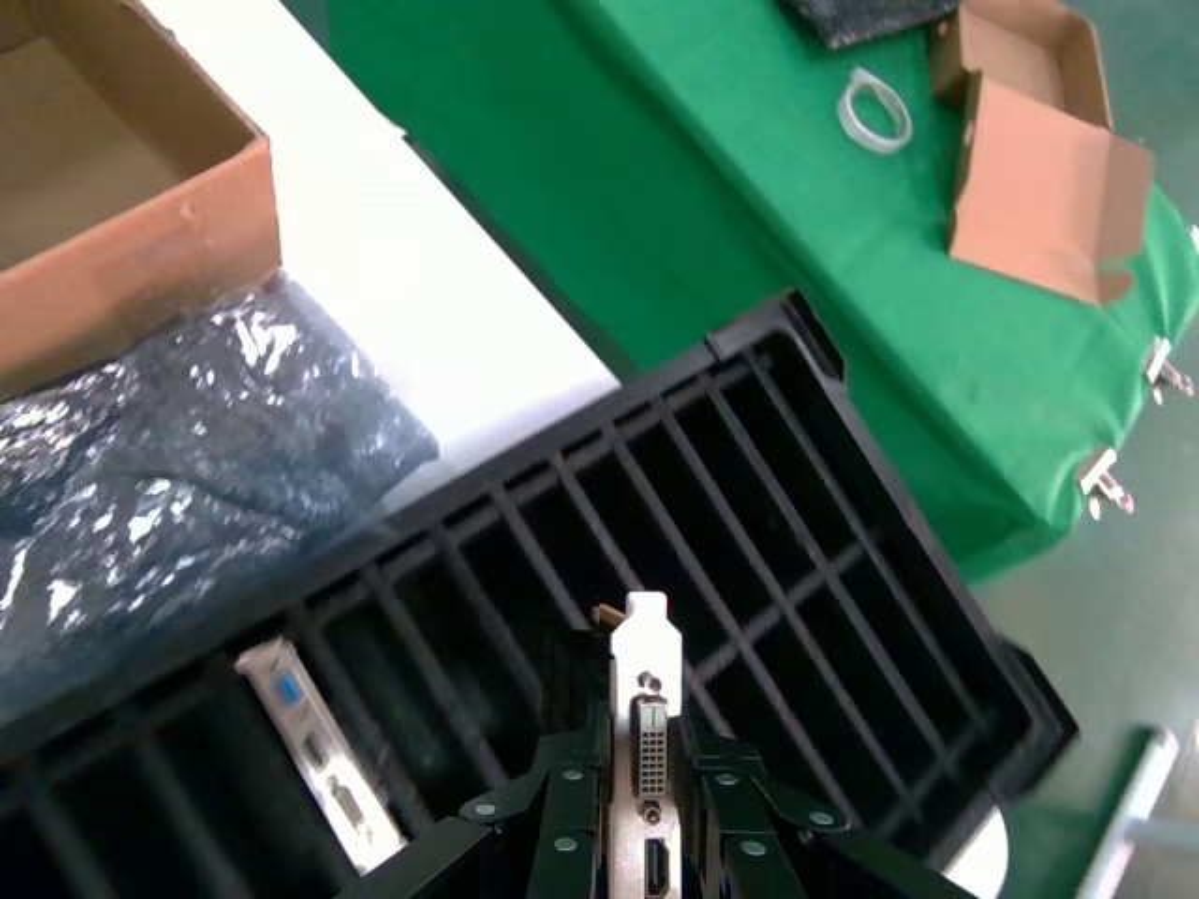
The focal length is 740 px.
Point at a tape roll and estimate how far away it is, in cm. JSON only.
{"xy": [858, 83], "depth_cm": 81.3}
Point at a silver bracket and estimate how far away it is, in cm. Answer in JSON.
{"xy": [1096, 478], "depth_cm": 79.6}
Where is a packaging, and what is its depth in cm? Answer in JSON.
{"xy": [135, 176], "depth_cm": 50.1}
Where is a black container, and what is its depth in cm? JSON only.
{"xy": [725, 486], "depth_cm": 47.1}
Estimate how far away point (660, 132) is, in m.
0.76
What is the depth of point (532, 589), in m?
0.40
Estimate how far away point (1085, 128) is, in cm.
86.7
